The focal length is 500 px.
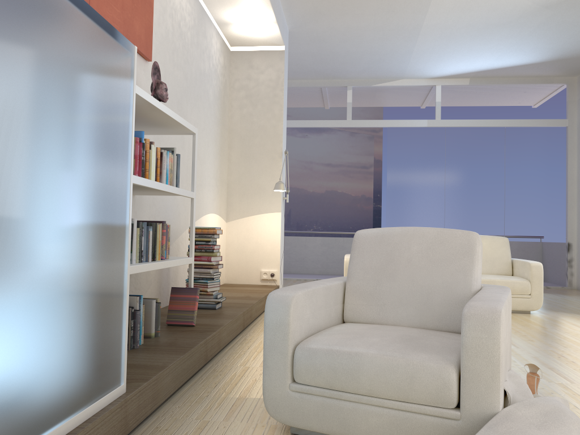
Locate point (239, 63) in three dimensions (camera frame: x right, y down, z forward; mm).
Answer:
(-651, -1998, 6525)

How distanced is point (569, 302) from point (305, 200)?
8591mm

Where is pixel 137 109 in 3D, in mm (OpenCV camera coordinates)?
(-881, -628, 2910)

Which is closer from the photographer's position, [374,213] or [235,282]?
[235,282]

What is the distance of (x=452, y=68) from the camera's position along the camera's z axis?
8198 mm

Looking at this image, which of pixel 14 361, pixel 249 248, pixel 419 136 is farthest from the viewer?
pixel 419 136

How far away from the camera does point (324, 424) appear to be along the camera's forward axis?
1.94 meters

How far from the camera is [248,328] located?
4.30 metres

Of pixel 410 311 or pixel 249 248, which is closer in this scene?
pixel 410 311

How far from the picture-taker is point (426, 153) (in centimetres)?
877

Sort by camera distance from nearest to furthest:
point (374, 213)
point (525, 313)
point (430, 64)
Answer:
point (525, 313) → point (430, 64) → point (374, 213)

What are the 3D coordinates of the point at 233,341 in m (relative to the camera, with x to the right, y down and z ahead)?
(-0.42, 0.93, 3.74)

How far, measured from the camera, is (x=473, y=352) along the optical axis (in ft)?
5.61

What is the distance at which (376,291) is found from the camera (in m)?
2.44

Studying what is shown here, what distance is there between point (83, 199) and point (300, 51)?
6.48 metres

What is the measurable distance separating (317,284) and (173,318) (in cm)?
151

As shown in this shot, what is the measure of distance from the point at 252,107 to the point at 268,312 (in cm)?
479

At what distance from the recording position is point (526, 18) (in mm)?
6294

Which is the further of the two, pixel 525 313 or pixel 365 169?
pixel 365 169

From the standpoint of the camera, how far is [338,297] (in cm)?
248

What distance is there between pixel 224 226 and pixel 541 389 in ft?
14.2

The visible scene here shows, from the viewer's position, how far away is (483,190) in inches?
340

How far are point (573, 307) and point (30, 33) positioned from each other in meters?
6.51
